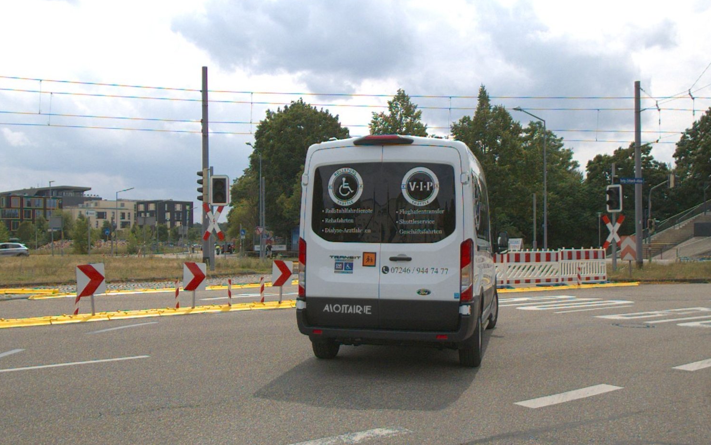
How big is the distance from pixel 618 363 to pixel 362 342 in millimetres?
2978

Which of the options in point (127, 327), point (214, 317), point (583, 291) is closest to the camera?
point (127, 327)

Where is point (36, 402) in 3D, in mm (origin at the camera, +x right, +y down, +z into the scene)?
(-2816, 1506, 6715)

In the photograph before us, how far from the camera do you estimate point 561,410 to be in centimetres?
680

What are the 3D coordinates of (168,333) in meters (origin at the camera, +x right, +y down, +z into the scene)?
(-2.70, 1.53, 11.06)

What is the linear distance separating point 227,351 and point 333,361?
162cm

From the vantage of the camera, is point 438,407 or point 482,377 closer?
point 438,407

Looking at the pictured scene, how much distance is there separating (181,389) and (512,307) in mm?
10012

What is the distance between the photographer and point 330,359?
29.6 feet

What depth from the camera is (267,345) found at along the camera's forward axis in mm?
10167

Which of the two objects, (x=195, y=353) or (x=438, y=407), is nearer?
(x=438, y=407)

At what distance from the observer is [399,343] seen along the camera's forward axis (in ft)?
29.8

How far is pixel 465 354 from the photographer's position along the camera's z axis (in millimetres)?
8626

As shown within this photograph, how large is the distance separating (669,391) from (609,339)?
3.53m

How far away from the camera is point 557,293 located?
20090 millimetres

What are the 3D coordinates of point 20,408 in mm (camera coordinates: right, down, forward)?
(-2796, 1481, 6363)

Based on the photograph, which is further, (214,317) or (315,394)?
(214,317)

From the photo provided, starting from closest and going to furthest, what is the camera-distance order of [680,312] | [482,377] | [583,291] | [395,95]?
[482,377] < [680,312] < [583,291] < [395,95]

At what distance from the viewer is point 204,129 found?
34.8m

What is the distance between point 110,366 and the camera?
333 inches

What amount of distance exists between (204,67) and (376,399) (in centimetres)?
2974

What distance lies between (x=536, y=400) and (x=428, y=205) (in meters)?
2.12

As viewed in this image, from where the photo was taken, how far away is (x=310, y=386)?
7657 mm
